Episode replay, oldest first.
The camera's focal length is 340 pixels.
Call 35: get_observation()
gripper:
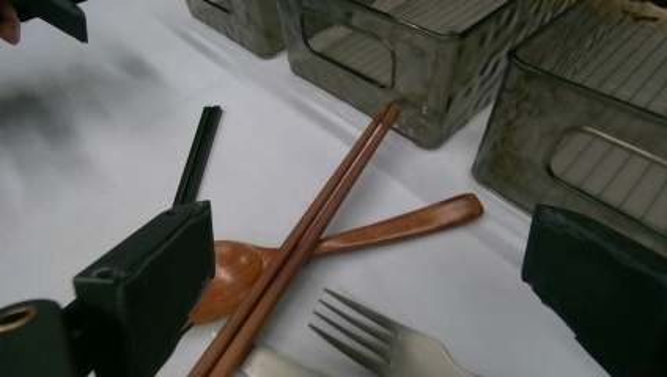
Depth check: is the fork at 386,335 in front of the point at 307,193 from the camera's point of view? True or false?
True
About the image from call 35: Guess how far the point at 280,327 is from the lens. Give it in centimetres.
15.9 cm
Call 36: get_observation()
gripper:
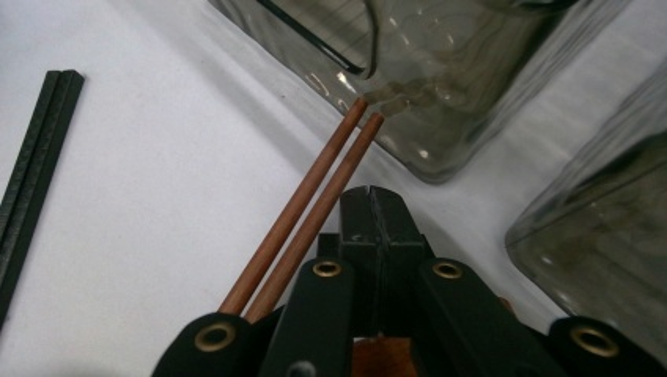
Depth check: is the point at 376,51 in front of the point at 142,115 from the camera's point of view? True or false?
True
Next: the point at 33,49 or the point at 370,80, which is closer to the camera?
The point at 370,80
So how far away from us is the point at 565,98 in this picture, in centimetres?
13.4 cm
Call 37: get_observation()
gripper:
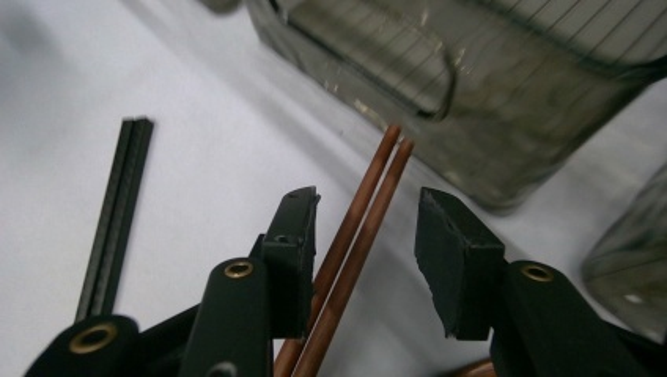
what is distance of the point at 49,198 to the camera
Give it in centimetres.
15.8 cm
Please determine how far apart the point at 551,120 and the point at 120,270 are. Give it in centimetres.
15.6 cm
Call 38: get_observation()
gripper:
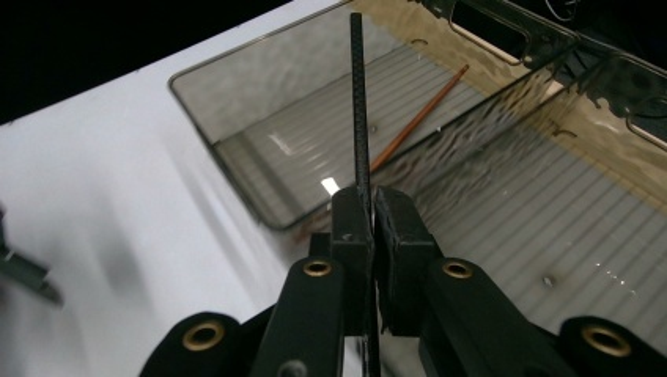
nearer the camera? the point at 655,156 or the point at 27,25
The point at 655,156
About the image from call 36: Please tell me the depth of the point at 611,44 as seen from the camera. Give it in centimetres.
14.3 cm
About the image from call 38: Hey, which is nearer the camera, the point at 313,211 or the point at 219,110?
The point at 313,211
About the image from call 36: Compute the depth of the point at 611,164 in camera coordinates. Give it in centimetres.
6.8 cm
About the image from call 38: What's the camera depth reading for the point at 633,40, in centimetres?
123.3 cm
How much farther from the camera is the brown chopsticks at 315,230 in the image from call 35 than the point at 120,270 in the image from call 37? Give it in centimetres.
3.4 cm
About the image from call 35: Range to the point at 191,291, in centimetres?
7.4 cm
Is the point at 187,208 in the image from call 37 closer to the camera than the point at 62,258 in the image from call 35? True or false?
True
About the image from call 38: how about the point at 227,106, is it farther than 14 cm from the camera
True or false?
True
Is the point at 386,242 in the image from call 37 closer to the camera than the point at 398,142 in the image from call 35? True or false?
True
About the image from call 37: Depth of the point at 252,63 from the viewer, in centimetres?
17.2 cm
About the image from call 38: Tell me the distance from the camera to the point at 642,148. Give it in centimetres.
25.3 cm
